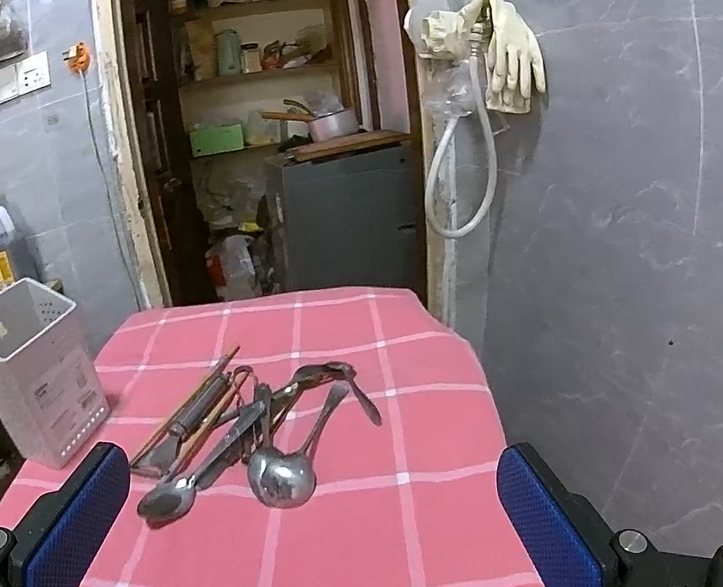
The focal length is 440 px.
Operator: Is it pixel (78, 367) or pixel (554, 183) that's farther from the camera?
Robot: Pixel (554, 183)
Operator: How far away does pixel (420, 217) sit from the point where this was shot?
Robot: 1121 mm
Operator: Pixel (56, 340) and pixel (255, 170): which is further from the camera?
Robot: Pixel (255, 170)
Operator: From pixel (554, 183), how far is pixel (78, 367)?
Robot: 811 mm
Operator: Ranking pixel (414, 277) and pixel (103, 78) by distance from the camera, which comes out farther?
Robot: Pixel (414, 277)
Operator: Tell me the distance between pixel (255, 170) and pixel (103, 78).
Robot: 1373 mm
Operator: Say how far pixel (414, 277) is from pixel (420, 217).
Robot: 421 mm
